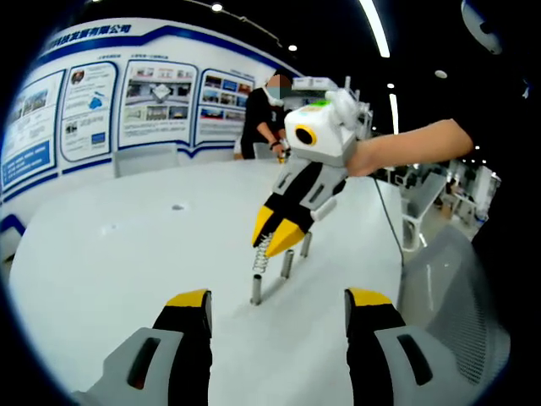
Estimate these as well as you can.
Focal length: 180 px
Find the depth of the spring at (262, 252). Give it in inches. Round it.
8in
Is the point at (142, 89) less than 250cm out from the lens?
yes
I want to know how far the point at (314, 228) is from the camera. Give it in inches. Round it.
19in
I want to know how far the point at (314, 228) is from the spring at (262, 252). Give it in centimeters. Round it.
31cm
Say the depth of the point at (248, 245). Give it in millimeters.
378mm
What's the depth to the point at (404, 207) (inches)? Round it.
44in
